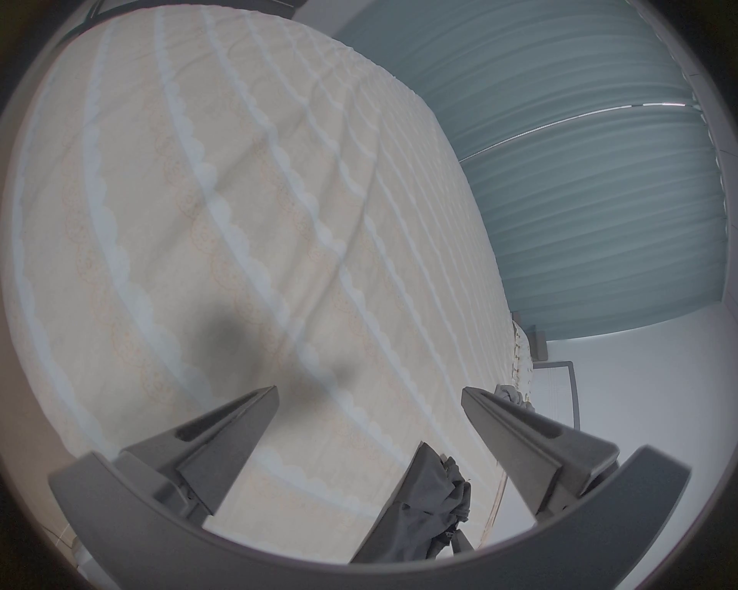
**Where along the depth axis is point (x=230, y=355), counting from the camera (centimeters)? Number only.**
11.0

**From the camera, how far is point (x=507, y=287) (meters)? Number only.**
1.468

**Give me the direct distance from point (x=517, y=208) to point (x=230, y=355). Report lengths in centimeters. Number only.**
166.7

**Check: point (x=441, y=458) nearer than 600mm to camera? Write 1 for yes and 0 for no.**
1

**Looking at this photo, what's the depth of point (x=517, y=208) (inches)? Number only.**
44.7

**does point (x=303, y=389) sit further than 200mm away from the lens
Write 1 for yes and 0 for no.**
0

